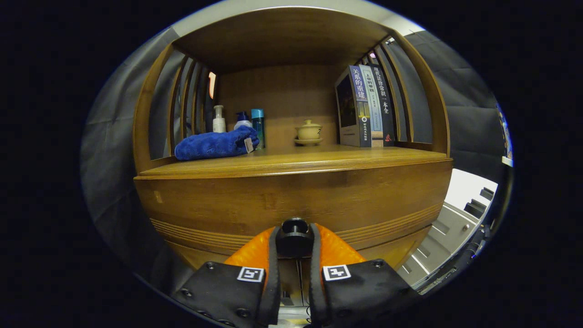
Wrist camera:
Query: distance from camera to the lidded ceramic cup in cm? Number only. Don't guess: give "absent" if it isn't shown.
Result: 45.5
